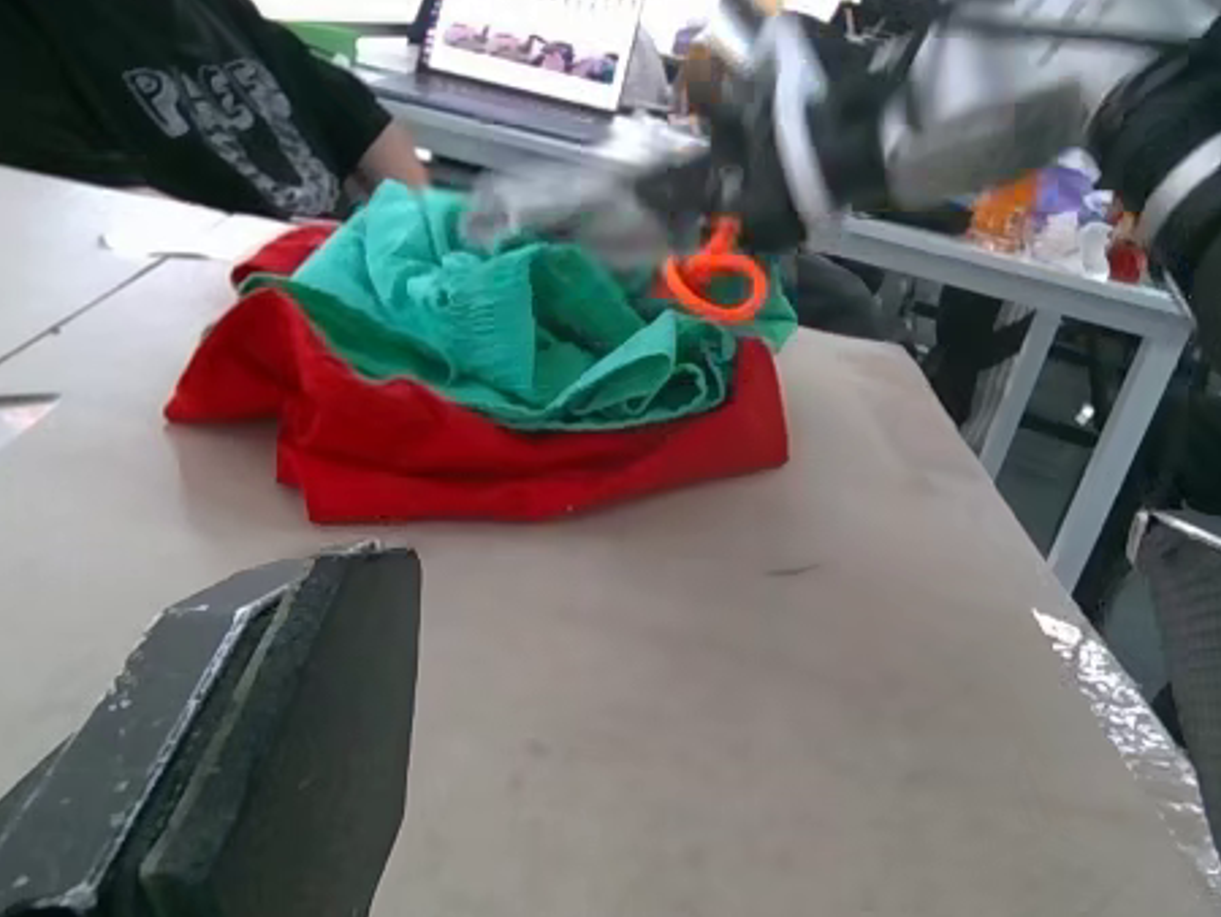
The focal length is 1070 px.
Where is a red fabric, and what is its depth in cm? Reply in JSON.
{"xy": [375, 449], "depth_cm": 33.9}
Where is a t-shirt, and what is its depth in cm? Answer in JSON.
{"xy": [12, 55], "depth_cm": 80.6}
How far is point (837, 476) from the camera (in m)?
0.445
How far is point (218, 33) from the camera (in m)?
1.003
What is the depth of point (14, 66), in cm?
80.6
